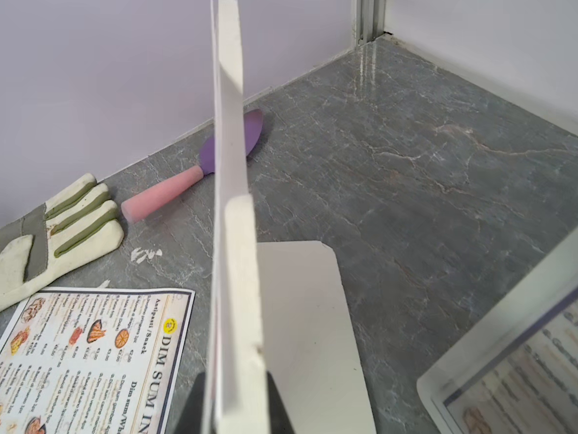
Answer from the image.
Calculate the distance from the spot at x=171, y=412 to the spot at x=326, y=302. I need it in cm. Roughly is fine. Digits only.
15
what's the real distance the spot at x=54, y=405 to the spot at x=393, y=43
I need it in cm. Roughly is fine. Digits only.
57
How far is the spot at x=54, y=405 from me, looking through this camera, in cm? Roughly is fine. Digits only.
26
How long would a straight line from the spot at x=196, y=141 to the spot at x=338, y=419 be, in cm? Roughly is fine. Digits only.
34
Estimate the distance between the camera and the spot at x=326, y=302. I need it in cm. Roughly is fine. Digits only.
28
